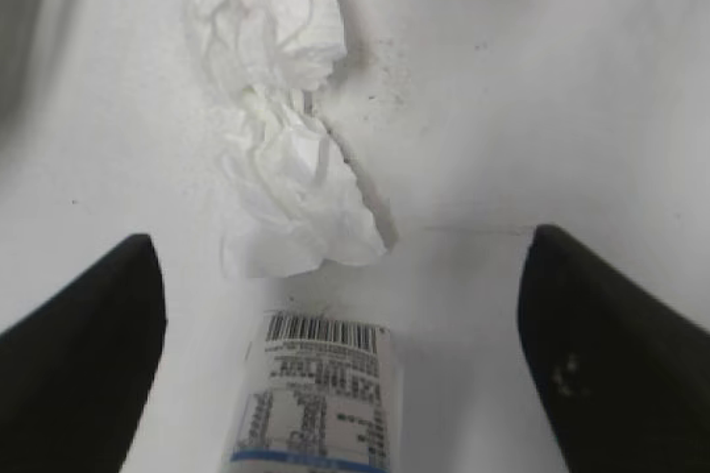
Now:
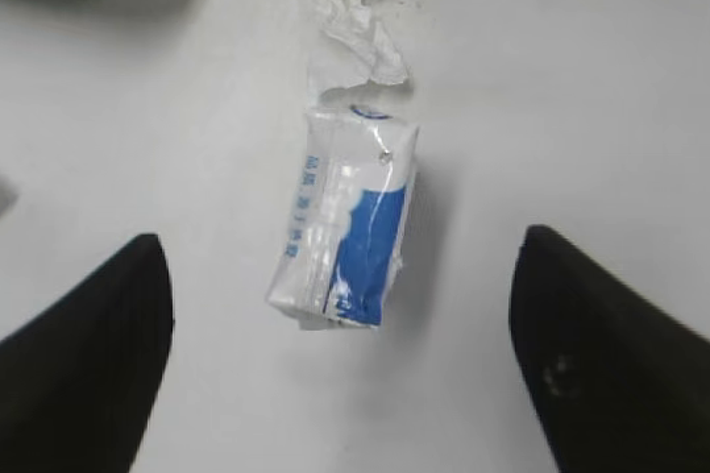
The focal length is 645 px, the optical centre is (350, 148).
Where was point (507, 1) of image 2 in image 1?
[544, 89]
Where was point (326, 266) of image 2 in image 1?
out of view
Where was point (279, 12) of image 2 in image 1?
[173, 122]
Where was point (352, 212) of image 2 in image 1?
out of view
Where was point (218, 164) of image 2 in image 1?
hidden
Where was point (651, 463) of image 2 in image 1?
on the gripper
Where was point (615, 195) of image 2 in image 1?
hidden
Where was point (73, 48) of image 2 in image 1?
out of view
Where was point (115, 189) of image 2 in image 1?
out of view
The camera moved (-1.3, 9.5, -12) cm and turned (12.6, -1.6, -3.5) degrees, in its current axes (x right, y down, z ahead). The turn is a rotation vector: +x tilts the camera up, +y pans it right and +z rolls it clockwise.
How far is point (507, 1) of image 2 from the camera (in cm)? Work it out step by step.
Same point in image 1: (544, 89)
Lens distortion: small
Without the rotation = (544, 89) rotated by (-12.6, 1.6, 3.5) degrees = (564, 244)
Parallax in y = 244 - 1 = 243 px
Pixels from centre = 244 - 148 = 96 px
Depth = (focal length · move down - pixels from centre · move ahead) / parallax = (645 · 9.5 - 96 · (-12)) / 243 = (6127.5 - (-1152)) / 243 = 7279.5 / 243 = 30.0 cm
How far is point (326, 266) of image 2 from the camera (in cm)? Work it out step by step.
Same point in image 1: out of view, so can't triangulate
Estimated depth ≈ 19.5 cm
